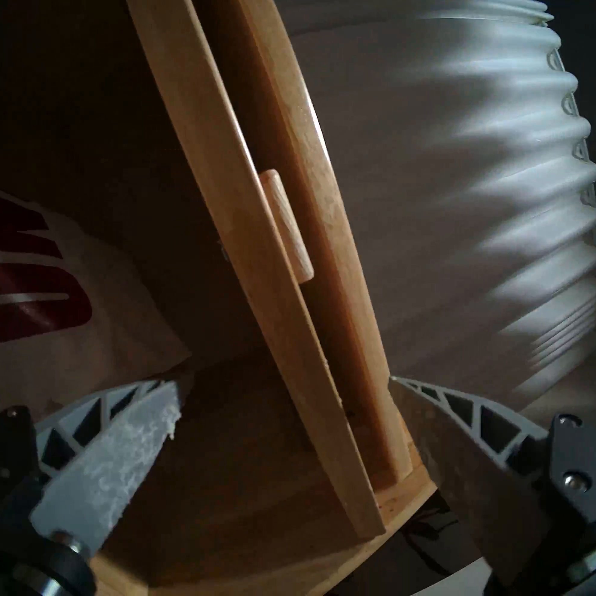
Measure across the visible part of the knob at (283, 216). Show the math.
True size ≈ 4.0 cm
Edges: (267, 170), (307, 281)
Size in the image = √((307 − 267)² + (281 − 170)²) = 118 px
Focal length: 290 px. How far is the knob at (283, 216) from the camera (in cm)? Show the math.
Distance from the camera = focal length × true size / size in the image = 290 × 4.0 / 118 = 9.8 cm
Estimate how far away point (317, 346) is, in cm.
10.5
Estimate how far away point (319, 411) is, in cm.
11.6
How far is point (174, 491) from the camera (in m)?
0.237
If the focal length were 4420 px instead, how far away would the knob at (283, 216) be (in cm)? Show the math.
Distance from the camera = focal length × true size / size in the image = 4420 × 4.0 / 118 = 149.8 cm
